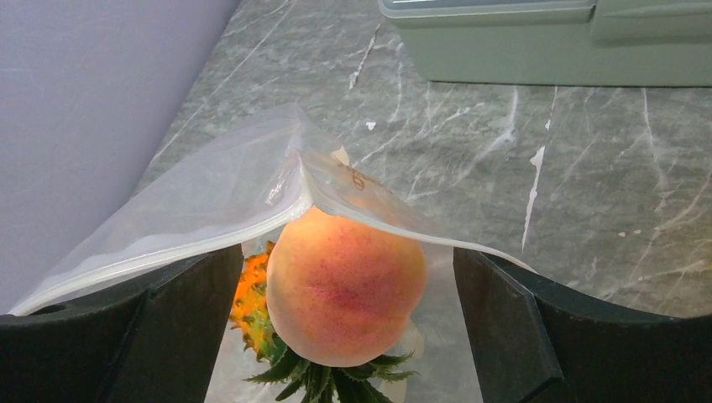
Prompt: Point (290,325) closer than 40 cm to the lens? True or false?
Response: true

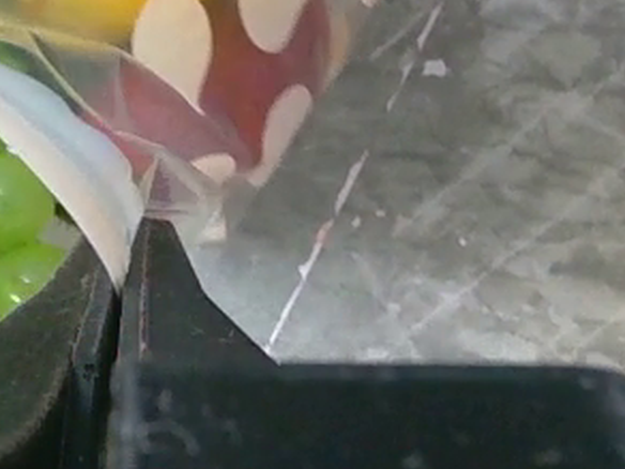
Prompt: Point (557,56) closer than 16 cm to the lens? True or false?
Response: false

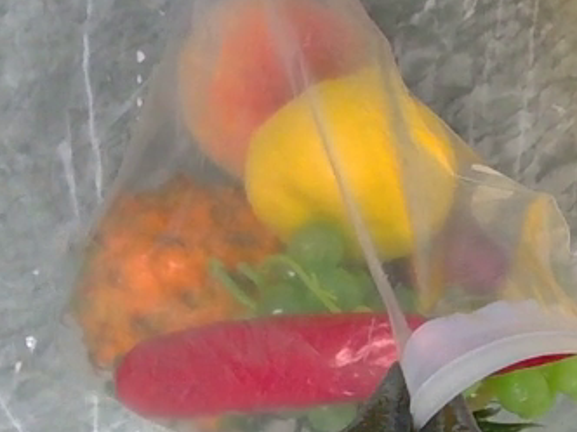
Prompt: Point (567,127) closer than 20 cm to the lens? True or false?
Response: false

